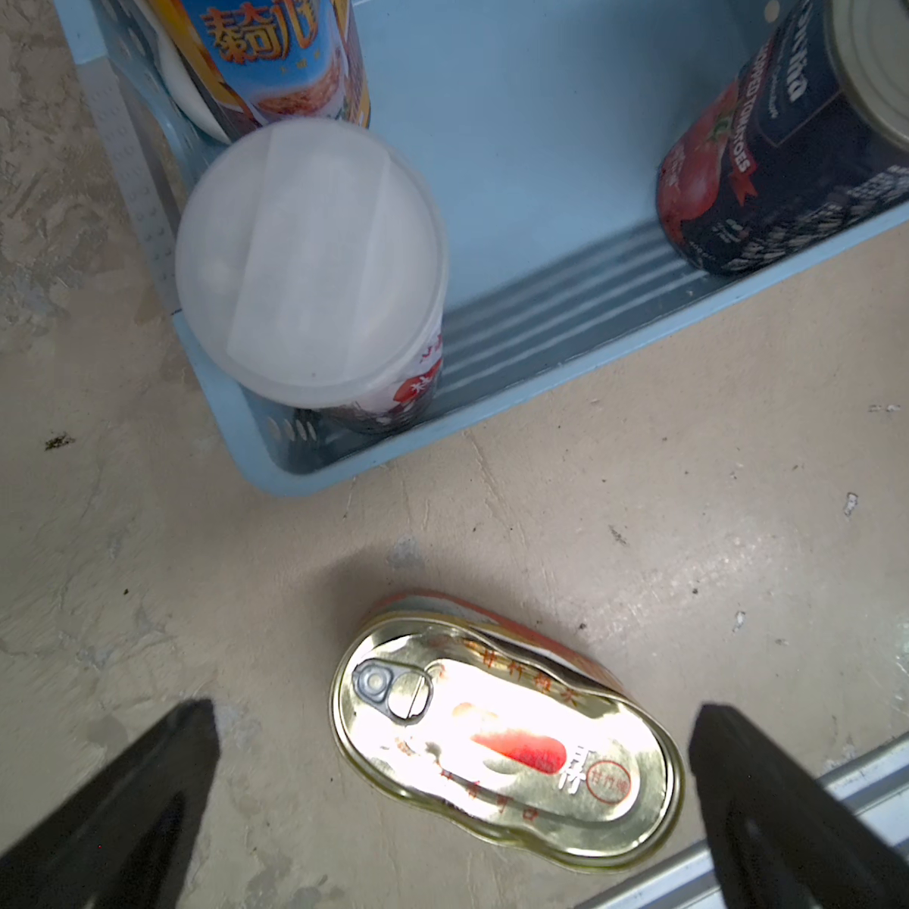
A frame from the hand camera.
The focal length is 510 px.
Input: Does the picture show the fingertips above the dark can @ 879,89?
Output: No.
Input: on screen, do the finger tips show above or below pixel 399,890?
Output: The finger tips appear above pixel 399,890 in the image.
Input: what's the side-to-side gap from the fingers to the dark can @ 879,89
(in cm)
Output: 11.8 cm to the right, roughly.
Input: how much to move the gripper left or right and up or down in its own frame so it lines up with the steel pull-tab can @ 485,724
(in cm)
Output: Go 1.0 cm to the right and 9.5 cm down.
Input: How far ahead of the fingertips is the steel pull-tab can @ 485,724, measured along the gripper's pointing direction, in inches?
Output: About 2.7 in, forward only.
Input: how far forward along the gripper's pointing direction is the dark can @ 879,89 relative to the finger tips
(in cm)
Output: 10.7 cm.
